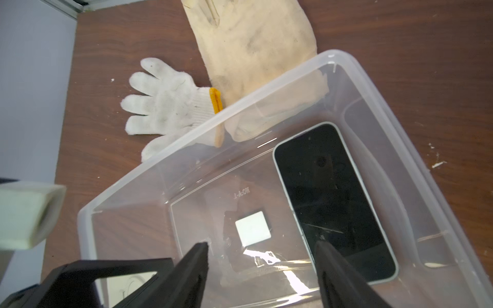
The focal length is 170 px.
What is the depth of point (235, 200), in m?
0.218
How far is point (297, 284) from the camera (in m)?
0.188
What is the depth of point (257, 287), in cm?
20.2
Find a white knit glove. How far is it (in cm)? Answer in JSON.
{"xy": [177, 105], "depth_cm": 25.8}
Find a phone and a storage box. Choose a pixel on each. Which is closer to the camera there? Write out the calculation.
Phone: at (331, 204), depth ≈ 17.7 cm
Storage box: at (177, 203), depth ≈ 24.8 cm
Compare the depths: 17.7 < 24.8
Closer: phone
